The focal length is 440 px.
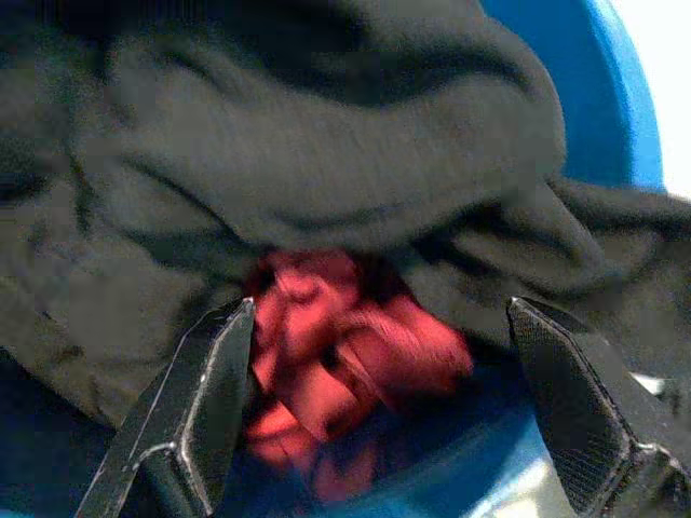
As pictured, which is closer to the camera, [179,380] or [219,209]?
[179,380]

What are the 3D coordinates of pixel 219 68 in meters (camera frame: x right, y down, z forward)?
(-0.029, -0.044, 0.102)

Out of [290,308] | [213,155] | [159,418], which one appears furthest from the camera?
[290,308]

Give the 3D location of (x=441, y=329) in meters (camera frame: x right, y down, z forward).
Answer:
(0.029, 0.022, 0.131)

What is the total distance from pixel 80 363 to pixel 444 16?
15.2cm

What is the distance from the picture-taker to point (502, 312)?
0.117 meters

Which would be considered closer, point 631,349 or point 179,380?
point 179,380

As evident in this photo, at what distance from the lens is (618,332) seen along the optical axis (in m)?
0.116

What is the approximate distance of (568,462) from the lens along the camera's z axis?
8.0 cm

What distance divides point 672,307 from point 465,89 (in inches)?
3.22

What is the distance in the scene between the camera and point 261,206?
0.105m

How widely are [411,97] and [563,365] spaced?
0.213 ft

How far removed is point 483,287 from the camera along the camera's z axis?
0.409 feet

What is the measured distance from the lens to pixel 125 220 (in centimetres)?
10.8

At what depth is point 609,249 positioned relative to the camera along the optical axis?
0.117 m

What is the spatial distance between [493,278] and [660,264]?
4.4 cm

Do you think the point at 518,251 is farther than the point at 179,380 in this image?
Yes

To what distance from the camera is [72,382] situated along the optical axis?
14.8 centimetres

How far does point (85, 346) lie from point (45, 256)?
35 millimetres

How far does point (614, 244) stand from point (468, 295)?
0.134 feet

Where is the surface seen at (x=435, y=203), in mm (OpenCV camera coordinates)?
(22, -13, 108)

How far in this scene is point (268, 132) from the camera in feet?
0.329

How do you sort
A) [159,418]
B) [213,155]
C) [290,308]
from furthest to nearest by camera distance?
[290,308], [213,155], [159,418]
